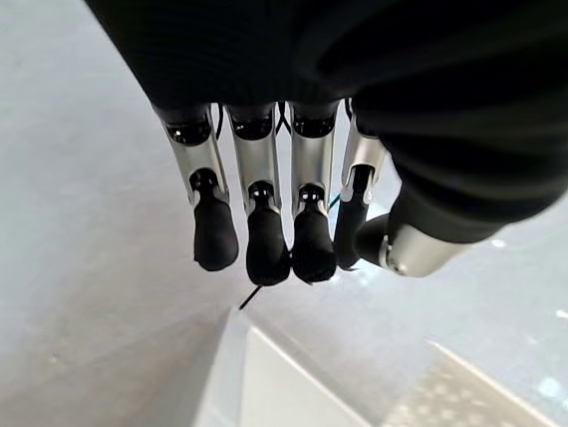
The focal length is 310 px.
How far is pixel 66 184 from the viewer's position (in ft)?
1.421

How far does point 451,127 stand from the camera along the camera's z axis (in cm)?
6.2

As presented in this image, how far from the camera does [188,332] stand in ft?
1.485

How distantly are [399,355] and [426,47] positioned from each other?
1.774 ft

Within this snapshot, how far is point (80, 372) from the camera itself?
433 mm

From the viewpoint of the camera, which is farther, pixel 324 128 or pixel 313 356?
pixel 313 356

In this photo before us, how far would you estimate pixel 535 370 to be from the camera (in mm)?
527

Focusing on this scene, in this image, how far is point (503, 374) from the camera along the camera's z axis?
520mm

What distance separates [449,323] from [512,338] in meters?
0.123

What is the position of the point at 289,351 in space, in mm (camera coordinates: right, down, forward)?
(7, 216, 469)

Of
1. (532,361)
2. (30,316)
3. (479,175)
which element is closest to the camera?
(479,175)

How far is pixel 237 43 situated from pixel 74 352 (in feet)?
1.723

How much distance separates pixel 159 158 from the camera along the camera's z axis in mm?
450

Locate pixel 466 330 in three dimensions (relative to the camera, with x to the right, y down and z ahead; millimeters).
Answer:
(307, 198, 509)

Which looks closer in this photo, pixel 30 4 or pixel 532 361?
pixel 30 4

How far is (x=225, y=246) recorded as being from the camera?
0.122 meters

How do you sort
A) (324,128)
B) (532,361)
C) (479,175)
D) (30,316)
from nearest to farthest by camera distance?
(479,175)
(324,128)
(30,316)
(532,361)

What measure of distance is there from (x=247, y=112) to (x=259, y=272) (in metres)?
0.062

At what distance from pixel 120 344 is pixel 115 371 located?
4.1 centimetres

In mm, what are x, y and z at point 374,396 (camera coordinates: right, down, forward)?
(148, 302, 490)

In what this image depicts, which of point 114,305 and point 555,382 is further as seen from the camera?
point 555,382

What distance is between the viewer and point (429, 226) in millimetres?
86

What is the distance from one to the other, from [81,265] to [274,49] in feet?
1.572
